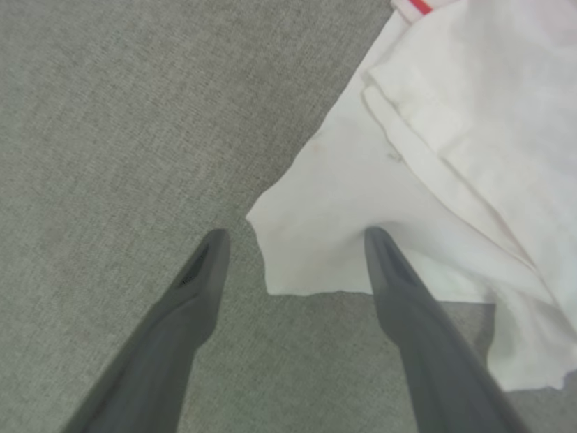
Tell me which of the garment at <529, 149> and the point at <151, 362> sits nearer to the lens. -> the point at <151, 362>
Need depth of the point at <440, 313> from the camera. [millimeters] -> 72 millimeters
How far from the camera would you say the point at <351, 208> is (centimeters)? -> 12.1 centimeters
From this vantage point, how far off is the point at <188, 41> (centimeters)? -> 14.3 centimeters
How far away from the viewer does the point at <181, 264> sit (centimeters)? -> 14.1 centimeters
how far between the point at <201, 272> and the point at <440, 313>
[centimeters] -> 5.7 centimeters
